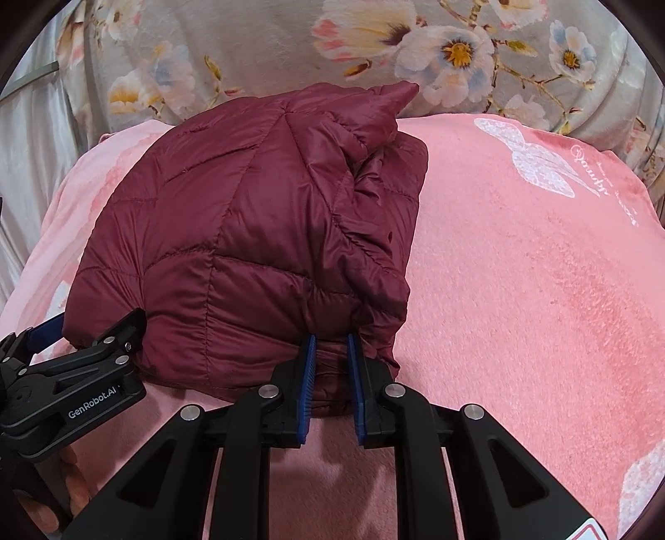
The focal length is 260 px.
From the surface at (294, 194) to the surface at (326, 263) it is 1.4 inches.
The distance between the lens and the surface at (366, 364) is 3.5 inches.
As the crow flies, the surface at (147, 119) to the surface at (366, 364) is 29.3 inches.
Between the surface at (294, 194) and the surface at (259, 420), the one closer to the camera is the surface at (259, 420).
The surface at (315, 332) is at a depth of 4.4 inches.
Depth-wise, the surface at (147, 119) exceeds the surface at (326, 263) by 13.0 inches.
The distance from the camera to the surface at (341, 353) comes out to 4.5 inches.
